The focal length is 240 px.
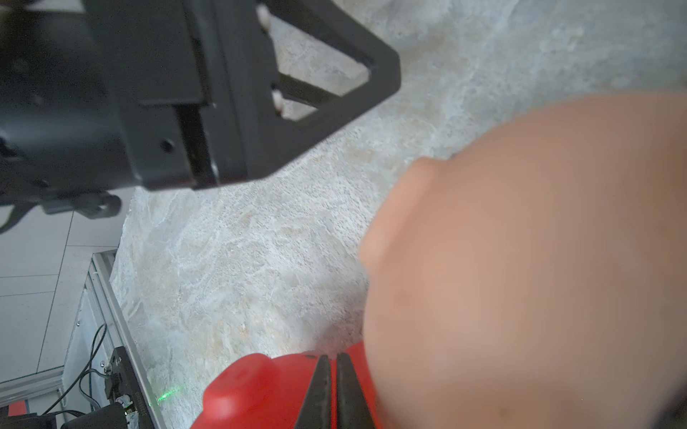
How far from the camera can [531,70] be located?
123mm

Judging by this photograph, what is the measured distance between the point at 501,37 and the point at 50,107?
0.20 meters

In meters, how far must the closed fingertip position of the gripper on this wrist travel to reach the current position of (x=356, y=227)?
0.09

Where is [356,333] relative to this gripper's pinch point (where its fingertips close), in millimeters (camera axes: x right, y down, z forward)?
(16, 18, 71)

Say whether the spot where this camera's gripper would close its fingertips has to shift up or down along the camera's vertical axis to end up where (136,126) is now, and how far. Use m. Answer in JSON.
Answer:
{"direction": "up", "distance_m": 0.077}

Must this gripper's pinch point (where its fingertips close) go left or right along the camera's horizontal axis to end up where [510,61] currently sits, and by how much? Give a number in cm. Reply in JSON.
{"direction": "right", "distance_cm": 9.4}

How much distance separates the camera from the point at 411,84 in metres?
0.16

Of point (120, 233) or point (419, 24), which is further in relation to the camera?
point (120, 233)

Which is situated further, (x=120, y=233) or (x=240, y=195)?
(x=120, y=233)

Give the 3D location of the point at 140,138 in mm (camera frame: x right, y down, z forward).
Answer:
(-55, -24, 69)

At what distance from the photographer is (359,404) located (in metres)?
0.07

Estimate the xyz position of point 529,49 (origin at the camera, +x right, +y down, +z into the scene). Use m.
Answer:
(0.101, -0.085, 0.124)

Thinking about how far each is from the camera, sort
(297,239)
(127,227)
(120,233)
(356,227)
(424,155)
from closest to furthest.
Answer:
(424,155), (356,227), (297,239), (127,227), (120,233)

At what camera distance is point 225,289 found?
248 mm

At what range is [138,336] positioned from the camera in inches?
13.86

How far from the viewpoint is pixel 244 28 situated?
7.7cm

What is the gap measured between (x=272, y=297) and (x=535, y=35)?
233 millimetres

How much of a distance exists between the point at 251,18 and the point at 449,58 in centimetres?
12.1

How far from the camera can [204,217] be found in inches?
10.95

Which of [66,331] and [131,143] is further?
[66,331]

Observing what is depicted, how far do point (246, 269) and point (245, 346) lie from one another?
0.07m

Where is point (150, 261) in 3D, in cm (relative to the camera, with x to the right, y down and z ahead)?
(-26.0, 4.5, 34.6)

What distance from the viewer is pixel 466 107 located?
0.454 feet

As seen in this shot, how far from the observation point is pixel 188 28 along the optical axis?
69 mm

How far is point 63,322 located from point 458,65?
78.8 cm

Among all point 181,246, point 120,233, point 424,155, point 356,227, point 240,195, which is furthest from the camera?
point 120,233

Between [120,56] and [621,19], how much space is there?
0.636 feet
